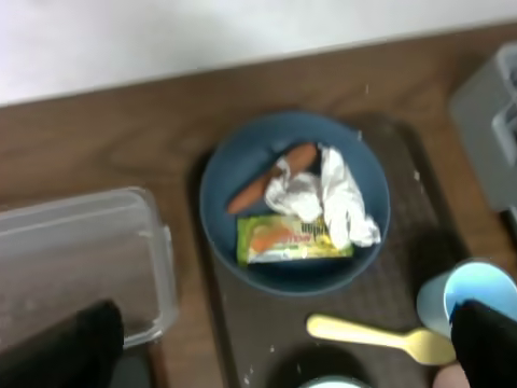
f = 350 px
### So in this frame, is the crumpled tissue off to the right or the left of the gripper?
right

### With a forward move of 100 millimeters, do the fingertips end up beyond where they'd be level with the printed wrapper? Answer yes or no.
no

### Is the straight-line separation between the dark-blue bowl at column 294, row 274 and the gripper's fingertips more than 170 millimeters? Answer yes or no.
yes

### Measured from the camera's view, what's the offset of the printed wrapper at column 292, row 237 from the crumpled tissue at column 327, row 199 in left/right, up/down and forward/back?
left by 37 millimeters / down by 41 millimeters / forward by 15 millimeters

